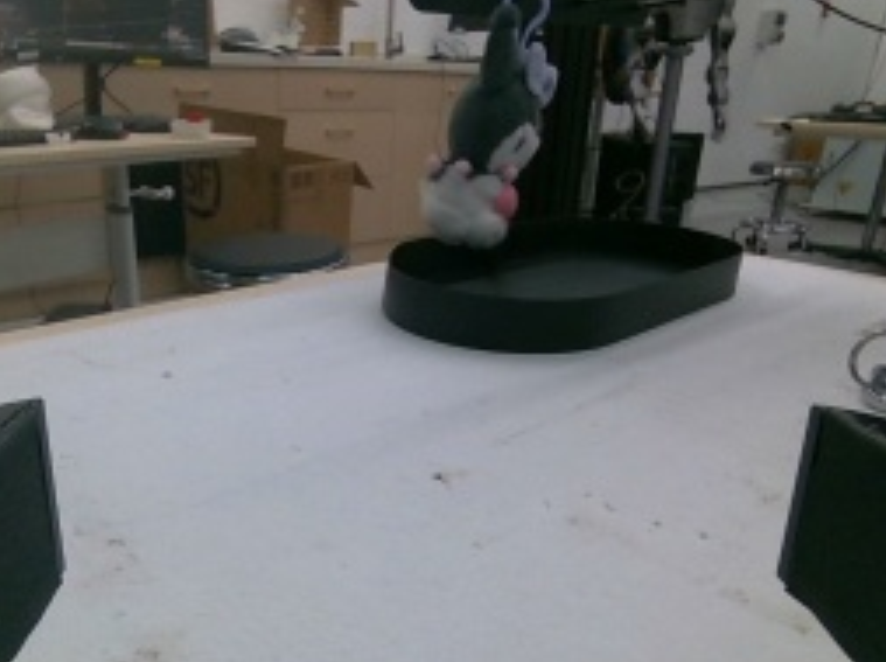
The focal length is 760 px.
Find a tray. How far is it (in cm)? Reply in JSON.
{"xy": [516, 302], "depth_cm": 39.7}
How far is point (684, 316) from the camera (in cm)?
48.2
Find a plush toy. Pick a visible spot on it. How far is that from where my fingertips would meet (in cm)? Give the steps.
Where the fingertips would meet: at (408, 442), depth ~ 11.4 cm
Plush toy: at (471, 194), depth ~ 49.8 cm
Ahead = object depth - fingertip depth = 49.8 - 11.4 = 38.4 cm
Right of the fingertips ~ 7.4 cm
Down from the fingertips ~ -13.7 cm
Distance = sqrt(ahead**2 + right**2 + down**2) = sqrt(38.4**2 + 7.4**2 + (-13.7)**2) = 41.4 cm
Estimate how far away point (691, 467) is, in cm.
29.2
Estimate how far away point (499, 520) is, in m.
0.256
